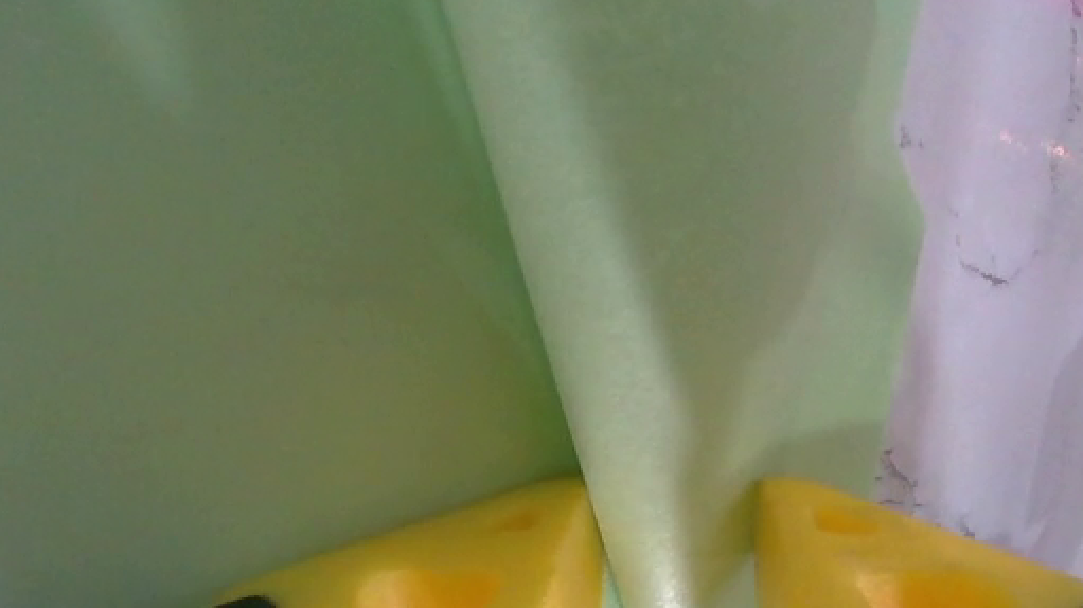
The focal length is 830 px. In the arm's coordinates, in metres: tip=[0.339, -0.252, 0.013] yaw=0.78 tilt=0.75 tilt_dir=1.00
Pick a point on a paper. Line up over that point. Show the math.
Paper: pixel (628, 181)
Going straight down, the gripper lands at: (675, 519)
Offset right in the image ≈ -0.006 m
Offset up in the image ≈ 0.041 m
Image right, in the arm's axes = (cos(yaw), sin(yaw)) = (cos(0.78), sin(0.78)) = (0.711, 0.703)
Image up, in the arm's axes = (-sin(yaw), cos(yaw)) = (-0.703, 0.711)
Move = offset right × image right + offset up × image up = -0.006 × (0.711, 0.703) + 0.041 × (-0.703, 0.711) = (-0.033, 0.025) m
Goal = tip + move = (0.339, -0.252) + (-0.033, 0.025) = (0.306, -0.227) m
Distance to move = √((-0.033)² + 0.025²) = 0.041 m
Lined up before the move (within 0.02 m)? 0.041 ≥ 0.02, so no
